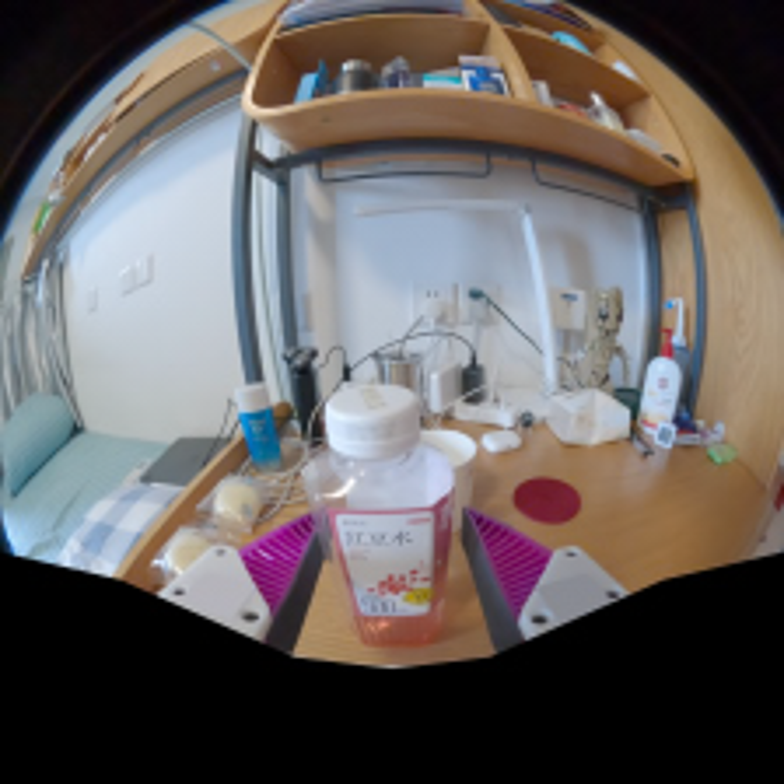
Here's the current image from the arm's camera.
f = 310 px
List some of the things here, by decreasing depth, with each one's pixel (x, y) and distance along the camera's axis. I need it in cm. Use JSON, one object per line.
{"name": "white desk lamp", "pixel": [551, 379], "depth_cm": 54.0}
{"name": "white power strip", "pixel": [505, 414], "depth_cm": 49.3}
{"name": "silver metal cup", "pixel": [393, 369], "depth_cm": 47.7}
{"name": "white computer mouse", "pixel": [495, 442], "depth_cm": 42.3}
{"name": "blue bottle", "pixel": [257, 421], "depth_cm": 36.7}
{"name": "dark red round coaster", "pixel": [544, 498], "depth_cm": 31.2}

